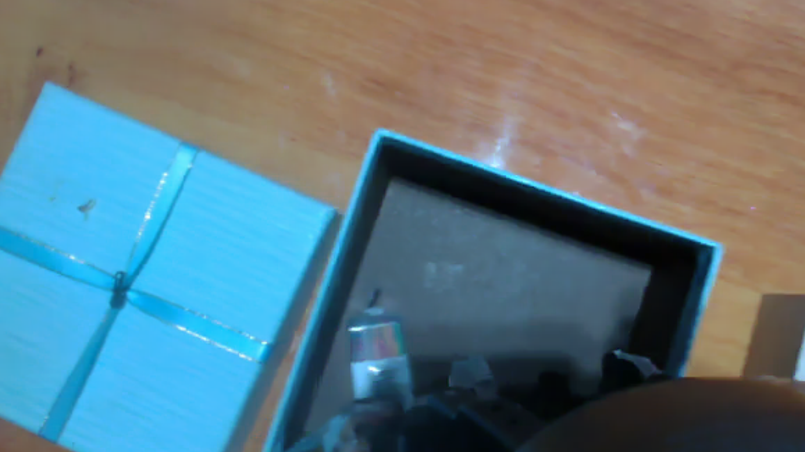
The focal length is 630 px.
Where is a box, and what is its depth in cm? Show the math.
Pixel: (155, 251)
Edges: (62, 444), (193, 148)
Size in the image = sqrt((193 - 62)**2 + (444 - 148)**2) = 324 px
True size ~ 13.8 cm
Distance from the camera = focal length * true size / size in the image = 630 * 13.8 / 324 = 26.8 cm
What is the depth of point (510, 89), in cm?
31.4
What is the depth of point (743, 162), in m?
0.306
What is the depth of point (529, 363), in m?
0.297
